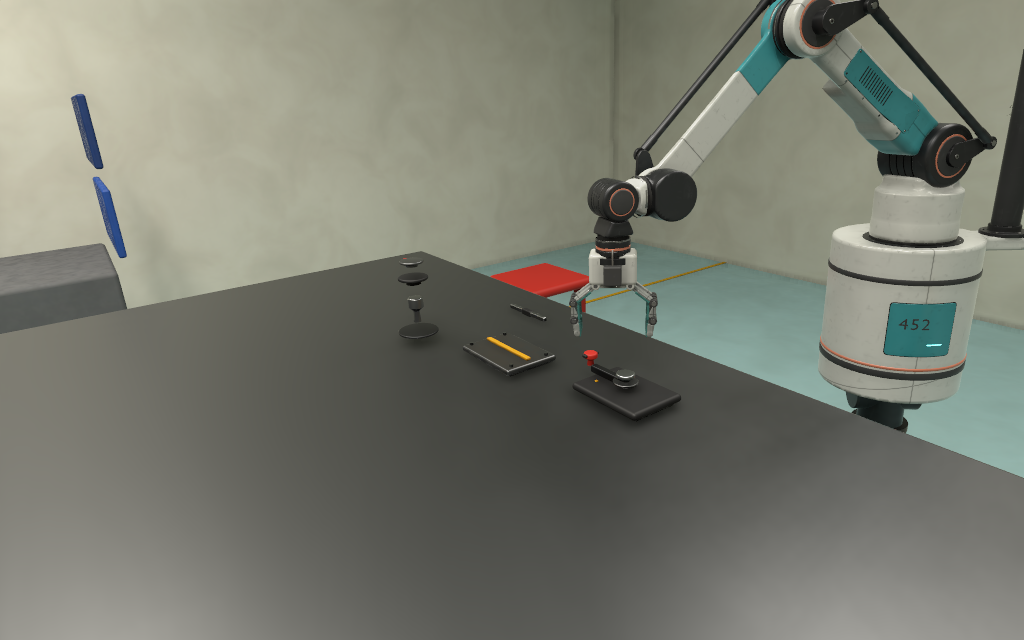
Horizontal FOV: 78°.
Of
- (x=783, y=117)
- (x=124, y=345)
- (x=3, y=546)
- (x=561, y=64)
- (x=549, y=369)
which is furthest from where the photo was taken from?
(x=561, y=64)

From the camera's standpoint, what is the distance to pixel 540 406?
3.880 feet

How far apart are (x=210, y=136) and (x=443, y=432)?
3.575 meters

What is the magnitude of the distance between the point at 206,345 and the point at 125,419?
37.0 cm

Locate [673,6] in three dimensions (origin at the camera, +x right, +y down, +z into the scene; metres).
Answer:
(1.255, -2.437, 4.943)

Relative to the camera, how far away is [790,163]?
4.453 metres

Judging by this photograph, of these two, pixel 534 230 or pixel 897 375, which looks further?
pixel 534 230

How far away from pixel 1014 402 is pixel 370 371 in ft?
9.553

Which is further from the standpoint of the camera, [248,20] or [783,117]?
[783,117]

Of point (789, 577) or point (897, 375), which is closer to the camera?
point (789, 577)

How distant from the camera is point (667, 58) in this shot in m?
5.105

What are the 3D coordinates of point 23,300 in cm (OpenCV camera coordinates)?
(-186.1, -7.4, 242.4)

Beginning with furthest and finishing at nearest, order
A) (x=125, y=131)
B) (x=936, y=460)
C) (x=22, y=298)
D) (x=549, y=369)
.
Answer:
1. (x=125, y=131)
2. (x=22, y=298)
3. (x=549, y=369)
4. (x=936, y=460)

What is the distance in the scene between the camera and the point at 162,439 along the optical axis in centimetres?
113.3

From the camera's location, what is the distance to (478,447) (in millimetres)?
1058

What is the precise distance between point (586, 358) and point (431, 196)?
3.882 meters

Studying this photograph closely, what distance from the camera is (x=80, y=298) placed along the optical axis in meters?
2.528

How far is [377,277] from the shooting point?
2061 millimetres

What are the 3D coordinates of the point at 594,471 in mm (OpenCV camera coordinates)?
(127, 233, 977)

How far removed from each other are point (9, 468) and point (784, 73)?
4.660 m

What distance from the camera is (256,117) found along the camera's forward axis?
405.3 cm

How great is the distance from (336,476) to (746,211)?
4485 mm

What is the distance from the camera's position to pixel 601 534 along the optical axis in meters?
0.840
